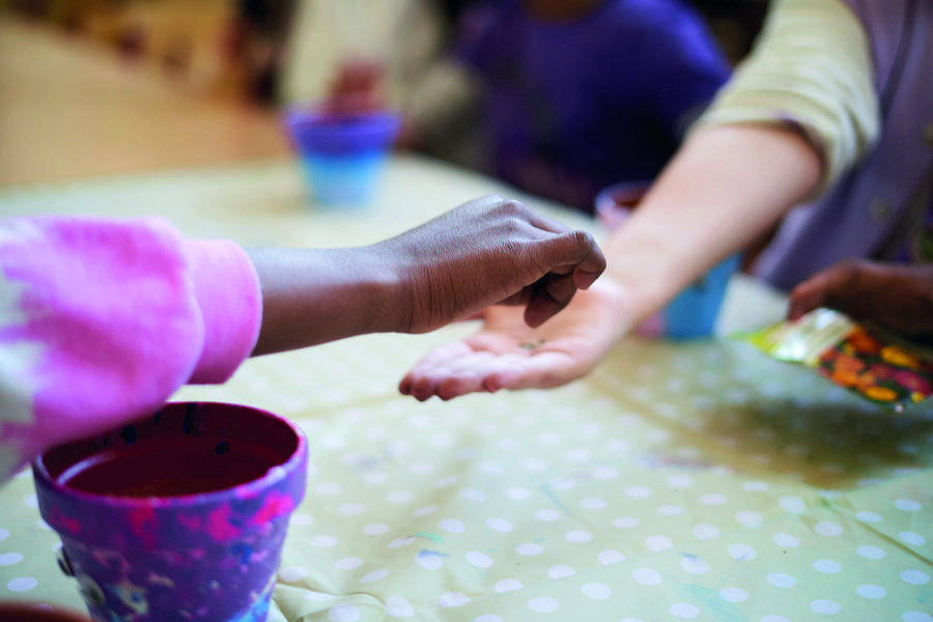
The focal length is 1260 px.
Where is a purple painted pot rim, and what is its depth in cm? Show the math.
Pixel: (188, 499)
Edges: (36, 482), (306, 453)
Span in the image = sqrt((306 - 36)**2 + (482 - 453)**2) = 272 px
True span ~ 11.5 cm
Depth = focal length * true span / span in the image = 1260 * 11.5 / 272 = 53.3 cm
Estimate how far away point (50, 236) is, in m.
0.54
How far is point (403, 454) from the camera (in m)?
0.73
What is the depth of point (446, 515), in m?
0.67
